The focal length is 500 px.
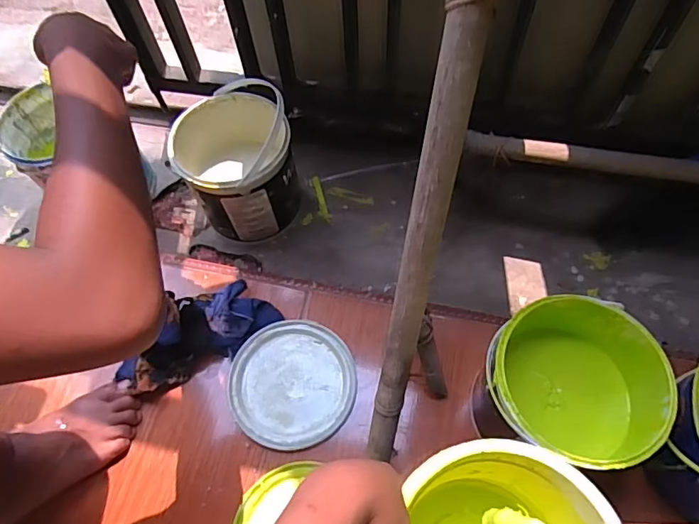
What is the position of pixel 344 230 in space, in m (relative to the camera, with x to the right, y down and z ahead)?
(-0.008, -0.058, 0.916)

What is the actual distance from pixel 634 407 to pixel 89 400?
70.3 cm

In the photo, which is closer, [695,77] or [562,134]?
[695,77]

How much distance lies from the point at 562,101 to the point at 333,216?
42.9 centimetres

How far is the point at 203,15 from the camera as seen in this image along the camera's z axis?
125.0 cm

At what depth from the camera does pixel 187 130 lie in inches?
32.09

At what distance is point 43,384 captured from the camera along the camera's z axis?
73.9 cm

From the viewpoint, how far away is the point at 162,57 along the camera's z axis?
91.1cm

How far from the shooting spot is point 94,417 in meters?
0.68

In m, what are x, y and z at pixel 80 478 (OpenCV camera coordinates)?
(-0.357, 0.288, 0.664)

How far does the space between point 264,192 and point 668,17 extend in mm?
607

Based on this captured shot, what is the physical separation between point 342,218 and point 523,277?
1.094 feet

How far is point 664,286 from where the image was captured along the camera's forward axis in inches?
32.43

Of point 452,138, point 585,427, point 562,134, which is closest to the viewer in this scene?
point 452,138

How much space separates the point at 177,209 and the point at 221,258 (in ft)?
0.52

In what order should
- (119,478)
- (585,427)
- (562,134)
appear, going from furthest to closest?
(562,134)
(119,478)
(585,427)

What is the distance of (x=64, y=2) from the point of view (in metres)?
1.29

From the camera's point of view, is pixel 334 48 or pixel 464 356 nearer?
pixel 464 356

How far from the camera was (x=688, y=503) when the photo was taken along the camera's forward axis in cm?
61.0

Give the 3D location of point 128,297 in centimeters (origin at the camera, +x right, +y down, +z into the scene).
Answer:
(-16.5, 2.6, 37.3)

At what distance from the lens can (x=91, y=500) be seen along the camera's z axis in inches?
26.14

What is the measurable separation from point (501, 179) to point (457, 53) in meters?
0.60

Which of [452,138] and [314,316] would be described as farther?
[314,316]
